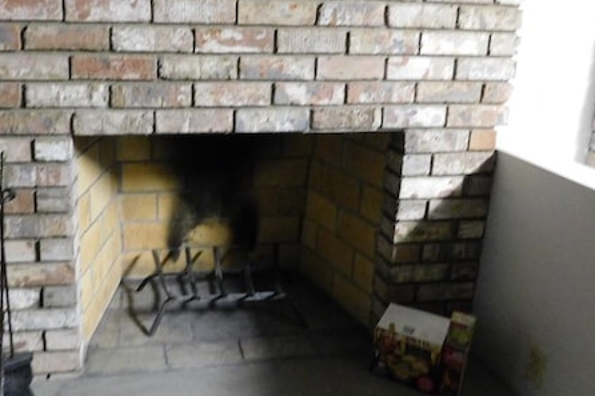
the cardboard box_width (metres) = 0.2
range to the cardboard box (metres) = 1.6
